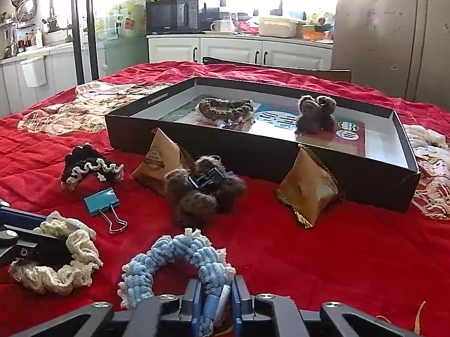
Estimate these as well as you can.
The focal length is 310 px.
Operator: Would you mind estimating how wide the brown fuzzy hair clip at (194, 205) is?
Robot: 0.052 m
Operator: Camera distance of the microwave?
Robot: 1.838 m
